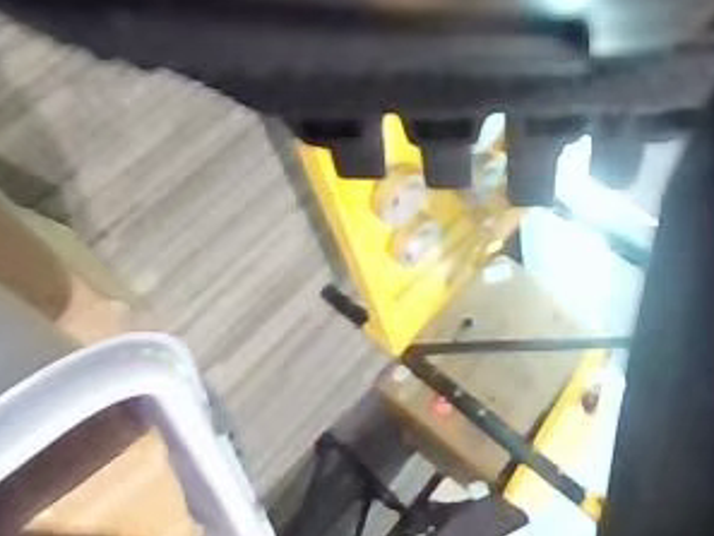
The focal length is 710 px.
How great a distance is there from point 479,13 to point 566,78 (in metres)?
0.01

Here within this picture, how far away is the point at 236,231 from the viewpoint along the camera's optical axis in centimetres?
138.7

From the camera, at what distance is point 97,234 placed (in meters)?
1.14

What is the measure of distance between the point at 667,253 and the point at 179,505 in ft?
1.47

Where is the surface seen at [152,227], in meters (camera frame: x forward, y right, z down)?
(1.212, -0.319, -0.066)

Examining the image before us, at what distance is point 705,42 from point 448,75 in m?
0.02

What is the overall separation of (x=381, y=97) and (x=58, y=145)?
1025mm

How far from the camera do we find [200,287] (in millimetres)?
1402

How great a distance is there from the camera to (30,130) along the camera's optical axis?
0.96 meters

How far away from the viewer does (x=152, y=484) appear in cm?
43.2

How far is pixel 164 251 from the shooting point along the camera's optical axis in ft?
4.16

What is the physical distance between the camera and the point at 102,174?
1.08 meters

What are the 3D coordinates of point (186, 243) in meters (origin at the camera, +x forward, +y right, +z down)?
(1.300, -0.287, -0.042)

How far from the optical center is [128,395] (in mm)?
399

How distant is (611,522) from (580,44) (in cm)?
4.5

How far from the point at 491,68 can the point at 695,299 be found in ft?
0.08

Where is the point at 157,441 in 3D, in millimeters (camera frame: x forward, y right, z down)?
(421, -107, 95)

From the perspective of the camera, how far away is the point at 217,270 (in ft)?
4.61
